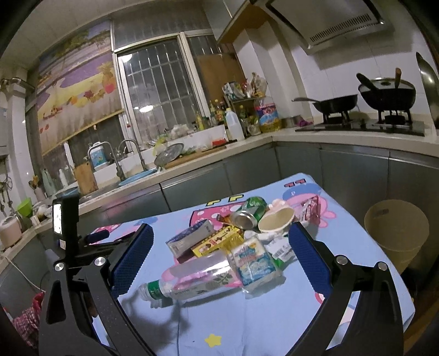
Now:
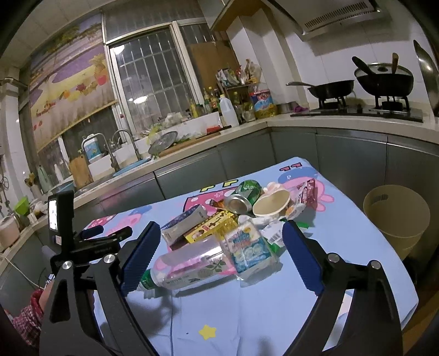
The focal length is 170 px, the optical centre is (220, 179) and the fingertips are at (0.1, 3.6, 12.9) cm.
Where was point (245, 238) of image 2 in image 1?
[251, 253]
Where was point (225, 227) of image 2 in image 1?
[231, 241]
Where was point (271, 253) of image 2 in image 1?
[276, 267]
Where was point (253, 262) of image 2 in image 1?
[258, 276]
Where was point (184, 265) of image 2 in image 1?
[191, 277]
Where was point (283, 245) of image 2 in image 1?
[287, 259]
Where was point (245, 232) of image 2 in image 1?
[250, 247]
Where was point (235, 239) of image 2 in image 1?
[241, 254]
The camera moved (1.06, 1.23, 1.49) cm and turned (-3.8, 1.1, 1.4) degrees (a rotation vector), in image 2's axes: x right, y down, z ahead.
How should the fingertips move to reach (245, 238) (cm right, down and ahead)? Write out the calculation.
In image 1: (251, 253)
Lens distortion: small
Corrected for the turn = (251, 253) rotated by (3.8, -1.1, -1.4) degrees = (248, 239)
Shift in x = 248 - 245 = 3 px, too small to triangulate
Estimated depth ≈ 28.6 cm
Right of the camera ≈ 4.4 cm
Down from the camera ≈ 10.4 cm
Offset = (right, down, depth) - fingertips = (4.4, 10.4, 28.6) - (0.1, 3.6, 12.9) = (4.3, 6.8, 15.7) cm
Between the fingers? no
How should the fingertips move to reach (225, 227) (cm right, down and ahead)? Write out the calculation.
In image 1: (231, 241)
Lens distortion: small
Corrected for the turn = (231, 241) rotated by (3.8, -1.1, -1.4) degrees = (229, 228)
Shift in x = 229 - 225 = 4 px, too small to triangulate
Estimated depth ≈ 35.4 cm
Right of the camera ≈ 0.9 cm
Down from the camera ≈ 10.3 cm
Offset = (right, down, depth) - fingertips = (0.9, 10.3, 35.4) - (0.1, 3.6, 12.9) = (0.8, 6.7, 22.5) cm
Between the fingers? no
